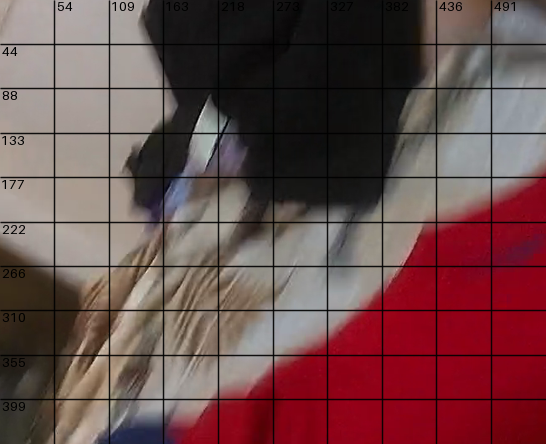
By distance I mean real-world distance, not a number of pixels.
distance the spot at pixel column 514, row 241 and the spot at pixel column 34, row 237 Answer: Looks like 1218 mm.
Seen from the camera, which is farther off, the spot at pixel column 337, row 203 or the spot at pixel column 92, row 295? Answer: The spot at pixel column 92, row 295 sits farther back.
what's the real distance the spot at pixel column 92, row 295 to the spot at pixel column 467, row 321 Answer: I'd say 608 mm.
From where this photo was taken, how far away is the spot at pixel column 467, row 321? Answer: 237 mm.
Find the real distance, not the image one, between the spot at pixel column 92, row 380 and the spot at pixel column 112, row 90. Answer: That's roughly 553 mm.
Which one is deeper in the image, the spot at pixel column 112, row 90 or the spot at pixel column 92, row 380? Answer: The spot at pixel column 112, row 90, it's more distant.
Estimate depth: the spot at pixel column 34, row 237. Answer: Roughly 1222 mm.
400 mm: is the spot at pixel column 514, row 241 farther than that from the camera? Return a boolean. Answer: False
